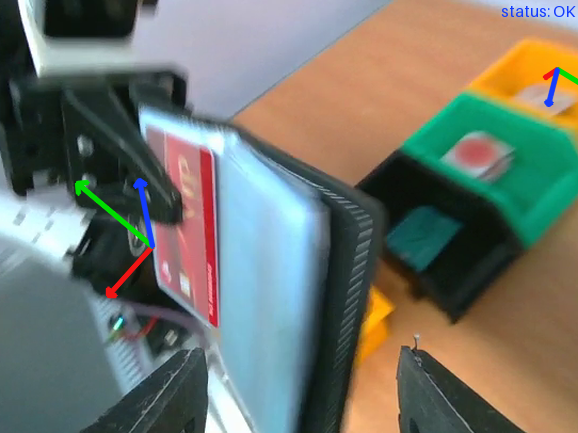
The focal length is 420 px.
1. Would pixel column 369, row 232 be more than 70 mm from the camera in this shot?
Yes.
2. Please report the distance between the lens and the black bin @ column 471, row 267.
470 mm.
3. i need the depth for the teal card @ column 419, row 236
506 mm.
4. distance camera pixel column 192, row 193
177 mm.
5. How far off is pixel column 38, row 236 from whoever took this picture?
465 mm.
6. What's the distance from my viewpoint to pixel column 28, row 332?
643 mm.
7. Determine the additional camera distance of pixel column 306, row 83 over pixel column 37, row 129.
575 mm.
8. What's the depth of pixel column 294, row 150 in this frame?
687 mm.
